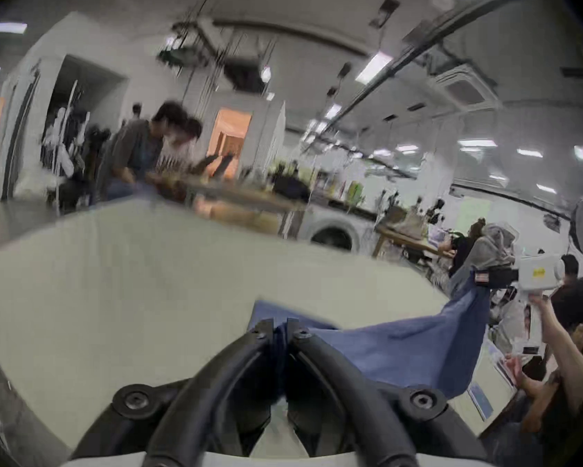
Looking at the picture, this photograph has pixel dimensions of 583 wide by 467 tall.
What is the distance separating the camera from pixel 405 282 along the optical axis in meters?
1.003

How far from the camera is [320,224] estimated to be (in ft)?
4.835

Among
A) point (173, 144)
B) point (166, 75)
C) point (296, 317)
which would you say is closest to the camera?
point (296, 317)

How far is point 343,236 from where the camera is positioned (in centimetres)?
154.5

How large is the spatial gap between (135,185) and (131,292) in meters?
1.061

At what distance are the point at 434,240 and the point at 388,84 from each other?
6366mm

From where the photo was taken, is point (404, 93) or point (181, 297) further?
point (404, 93)

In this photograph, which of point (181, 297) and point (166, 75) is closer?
point (181, 297)

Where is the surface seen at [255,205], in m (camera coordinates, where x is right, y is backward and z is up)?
(-0.238, -1.292, 0.190)

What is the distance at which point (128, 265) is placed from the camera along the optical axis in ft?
1.363

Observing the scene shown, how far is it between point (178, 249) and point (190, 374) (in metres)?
0.459

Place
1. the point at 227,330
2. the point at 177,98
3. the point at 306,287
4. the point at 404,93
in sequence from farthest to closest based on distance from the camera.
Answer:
the point at 404,93 > the point at 177,98 > the point at 306,287 > the point at 227,330

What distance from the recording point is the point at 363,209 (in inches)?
57.62

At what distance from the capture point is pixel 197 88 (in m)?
4.333

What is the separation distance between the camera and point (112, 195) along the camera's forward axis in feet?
3.047

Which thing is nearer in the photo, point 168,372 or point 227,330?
point 168,372

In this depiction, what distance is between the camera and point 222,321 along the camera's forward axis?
0.398 metres

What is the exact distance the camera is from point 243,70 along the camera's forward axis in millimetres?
3826

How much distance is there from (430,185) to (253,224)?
21.048ft

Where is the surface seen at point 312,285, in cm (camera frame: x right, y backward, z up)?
(7.7, -69.4, -18.8)

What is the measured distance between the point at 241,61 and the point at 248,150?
2.728 m

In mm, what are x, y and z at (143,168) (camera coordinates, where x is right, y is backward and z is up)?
(-1088, -1132, 489)

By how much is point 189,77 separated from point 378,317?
687.4 cm
